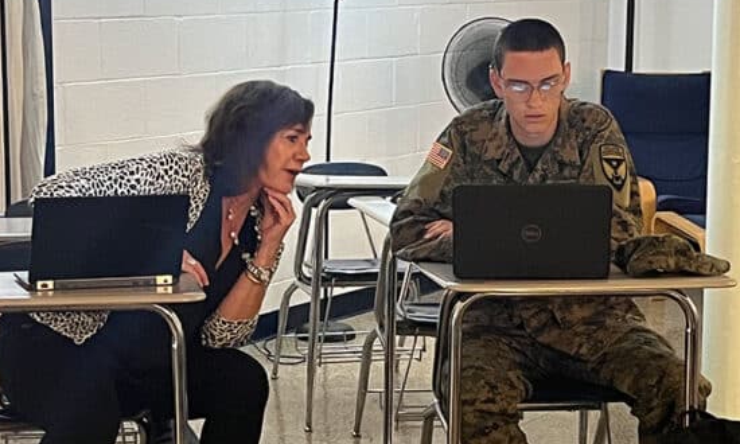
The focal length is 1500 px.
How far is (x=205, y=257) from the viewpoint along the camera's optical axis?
10.0ft

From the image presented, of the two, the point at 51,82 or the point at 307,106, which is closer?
the point at 307,106

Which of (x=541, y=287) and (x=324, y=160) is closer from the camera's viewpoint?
(x=541, y=287)

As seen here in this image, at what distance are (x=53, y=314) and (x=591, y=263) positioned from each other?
103cm

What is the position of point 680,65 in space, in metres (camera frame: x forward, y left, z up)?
(7.05, -1.45, 0.73)

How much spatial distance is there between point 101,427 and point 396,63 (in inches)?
125

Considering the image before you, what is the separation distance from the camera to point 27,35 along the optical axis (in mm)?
4206

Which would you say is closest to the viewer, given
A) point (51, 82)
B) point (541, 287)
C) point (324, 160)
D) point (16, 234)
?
point (541, 287)

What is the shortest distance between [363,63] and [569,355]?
8.70 feet

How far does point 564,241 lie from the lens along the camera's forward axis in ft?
9.28

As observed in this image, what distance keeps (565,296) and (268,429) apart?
1456mm

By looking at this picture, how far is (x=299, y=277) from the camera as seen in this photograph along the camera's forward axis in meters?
4.55

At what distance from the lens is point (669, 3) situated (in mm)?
7012

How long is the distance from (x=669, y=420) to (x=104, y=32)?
2285 millimetres

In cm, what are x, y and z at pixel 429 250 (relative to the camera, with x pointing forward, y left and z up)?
(310, -12, -6)

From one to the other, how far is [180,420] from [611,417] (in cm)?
201

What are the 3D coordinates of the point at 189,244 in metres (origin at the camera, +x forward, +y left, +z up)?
(3.03, 0.37, -0.04)

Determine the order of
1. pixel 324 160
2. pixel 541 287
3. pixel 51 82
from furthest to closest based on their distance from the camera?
1. pixel 324 160
2. pixel 51 82
3. pixel 541 287

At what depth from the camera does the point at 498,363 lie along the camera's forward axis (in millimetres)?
3090

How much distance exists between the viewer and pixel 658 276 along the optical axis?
2856 millimetres

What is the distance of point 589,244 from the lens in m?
2.83

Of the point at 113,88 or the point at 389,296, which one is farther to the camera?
the point at 113,88

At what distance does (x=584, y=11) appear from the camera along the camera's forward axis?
6865mm
